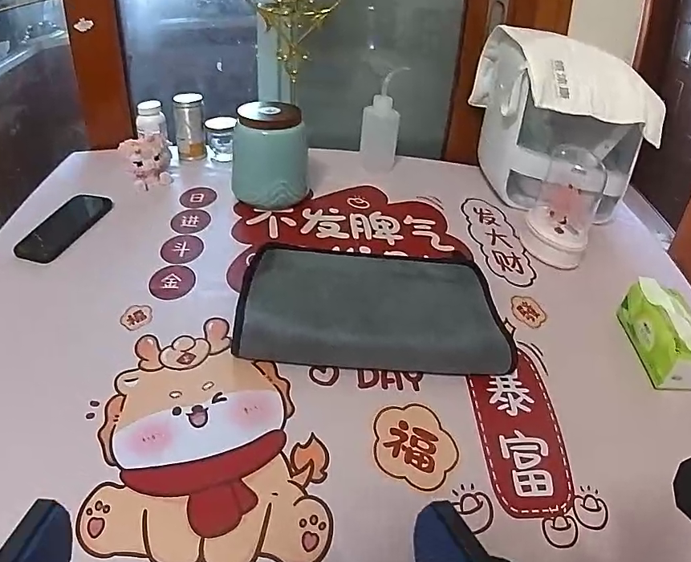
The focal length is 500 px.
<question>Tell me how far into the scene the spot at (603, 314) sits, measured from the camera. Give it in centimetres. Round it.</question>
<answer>63</answer>
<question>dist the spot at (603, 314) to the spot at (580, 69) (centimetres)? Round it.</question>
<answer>37</answer>
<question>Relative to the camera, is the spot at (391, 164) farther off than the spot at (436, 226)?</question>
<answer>Yes.</answer>
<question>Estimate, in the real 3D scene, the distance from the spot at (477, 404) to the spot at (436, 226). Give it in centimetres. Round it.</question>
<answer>32</answer>
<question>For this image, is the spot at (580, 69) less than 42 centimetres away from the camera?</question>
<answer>No.</answer>
